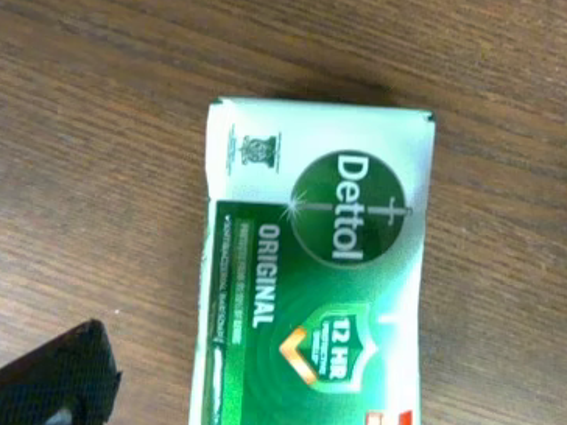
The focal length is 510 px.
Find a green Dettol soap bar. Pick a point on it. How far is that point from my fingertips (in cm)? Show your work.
Where the fingertips would meet: at (352, 347), depth ≈ 9.5 cm
Green Dettol soap bar: at (306, 363), depth ≈ 11.5 cm
Ahead = object depth - fingertip depth = 11.5 - 9.5 = 2.0 cm
Right of the fingertips ≈ -1.1 cm
Down from the fingertips ≈ 1.1 cm
Distance = √(ahead² + right² + down²) = √(2.0² + (-1.1)² + 1.1²) = 2.5 cm
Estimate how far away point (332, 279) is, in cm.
11.8
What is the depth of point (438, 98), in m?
0.153
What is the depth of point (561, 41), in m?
0.158
